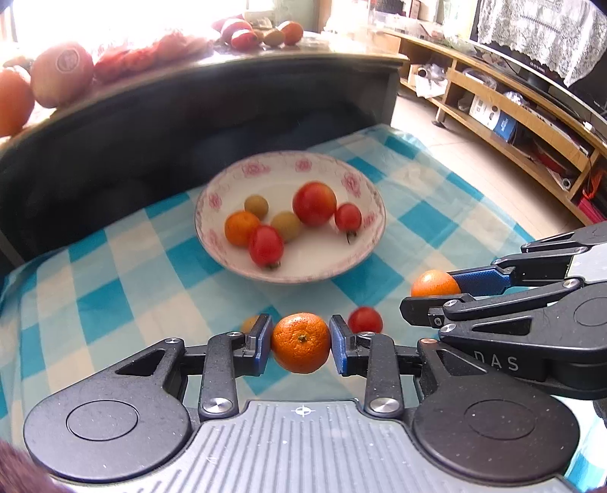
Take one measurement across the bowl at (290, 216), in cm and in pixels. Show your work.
True span ~ 17.9 cm
Edges: (194, 217), (385, 217)
Apparent span = 385 - 194 = 191 px
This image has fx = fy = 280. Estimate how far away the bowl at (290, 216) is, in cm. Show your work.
Depth = focal length * true span / apparent span = 280 * 17.9 / 191 = 26.2 cm
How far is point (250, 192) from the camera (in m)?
0.309
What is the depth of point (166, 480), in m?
0.035
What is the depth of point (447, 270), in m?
0.262
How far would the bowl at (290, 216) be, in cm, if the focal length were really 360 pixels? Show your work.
Depth = focal length * true span / apparent span = 360 * 17.9 / 191 = 33.7 cm
